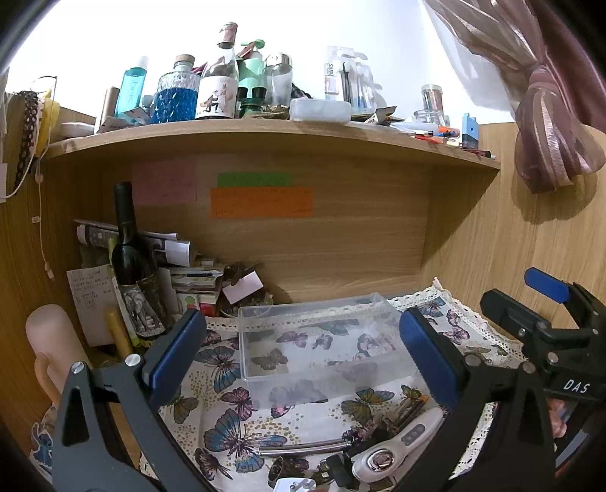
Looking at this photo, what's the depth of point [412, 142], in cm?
approx. 26 cm

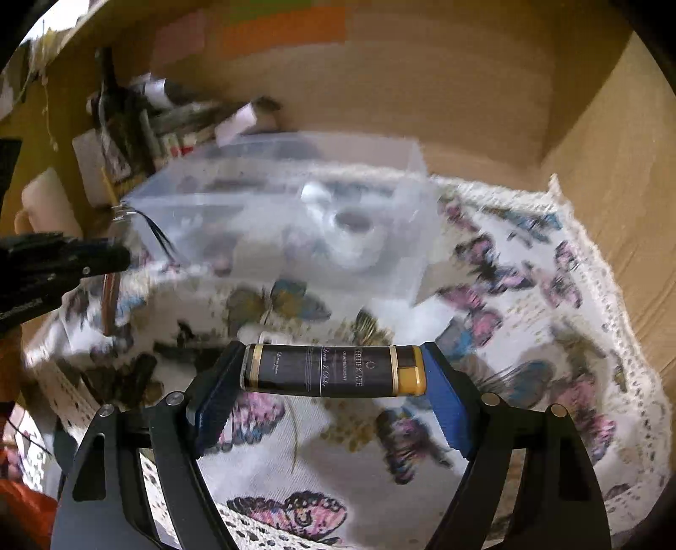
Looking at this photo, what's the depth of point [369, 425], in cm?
approx. 12 cm

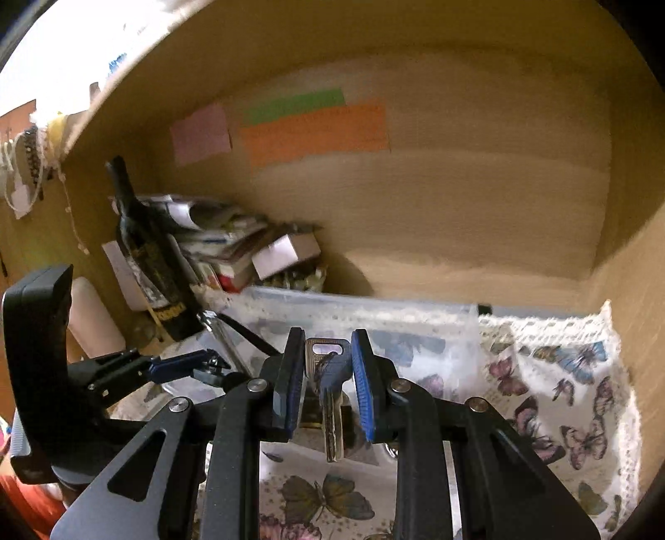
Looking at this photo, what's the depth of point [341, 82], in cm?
approx. 25 cm

